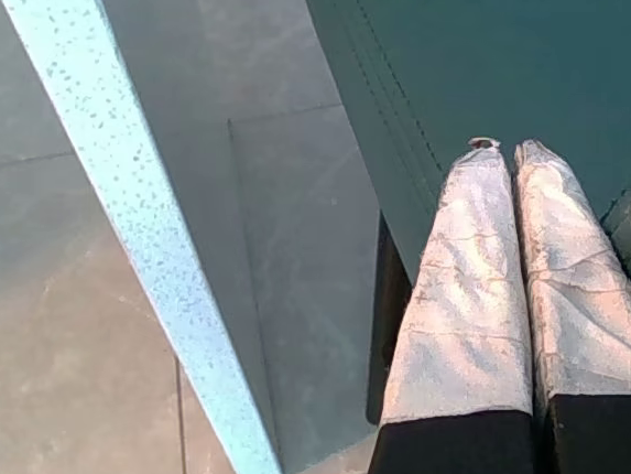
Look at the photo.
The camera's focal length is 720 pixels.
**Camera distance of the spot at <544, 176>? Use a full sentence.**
The distance from the camera to the spot at <544, 176> comes out to 11.1 cm.

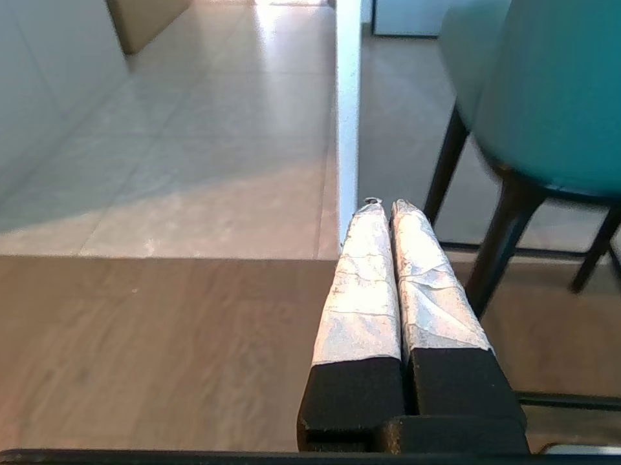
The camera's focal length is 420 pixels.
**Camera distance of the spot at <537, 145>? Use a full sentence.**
The distance from the camera to the spot at <537, 145> comes out to 34.9 cm.

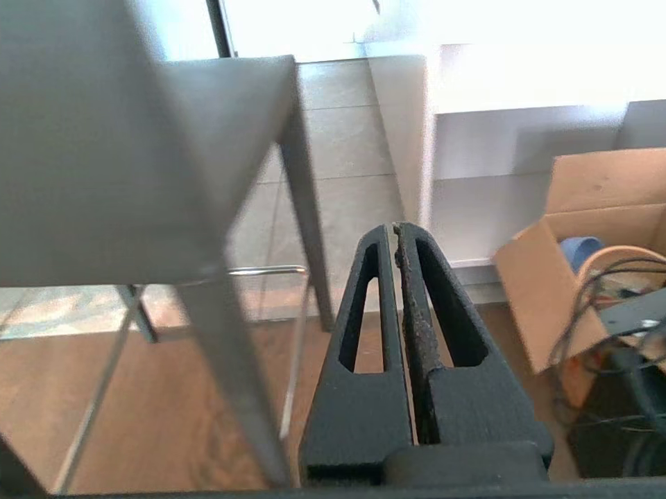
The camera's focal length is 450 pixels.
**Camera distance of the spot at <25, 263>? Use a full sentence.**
The distance from the camera to the spot at <25, 263> comes out to 31.3 cm.

